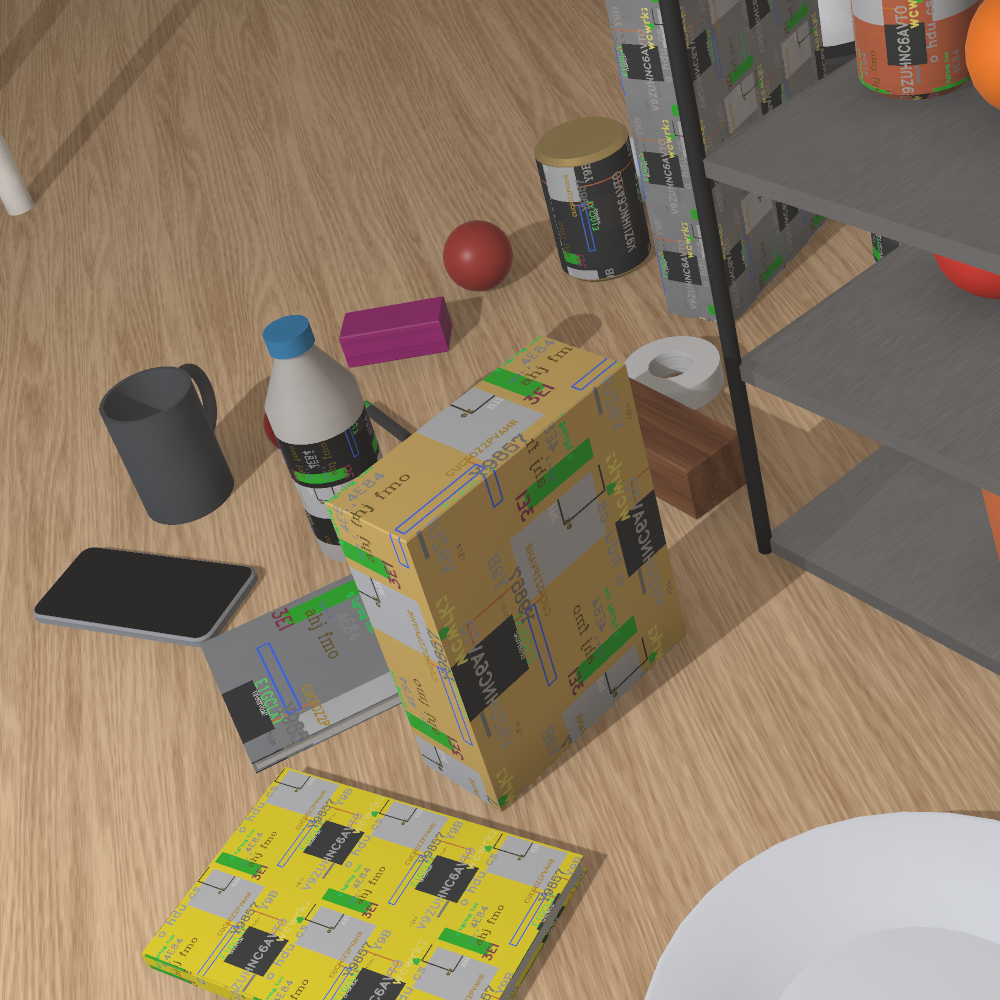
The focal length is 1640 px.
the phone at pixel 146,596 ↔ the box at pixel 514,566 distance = 367 mm
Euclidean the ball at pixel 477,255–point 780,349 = 421 mm
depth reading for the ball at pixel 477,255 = 1294 mm
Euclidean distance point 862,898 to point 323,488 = 443 mm
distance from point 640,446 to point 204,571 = 370 mm
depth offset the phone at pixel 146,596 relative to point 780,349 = 182 mm
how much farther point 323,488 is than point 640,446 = 178 mm
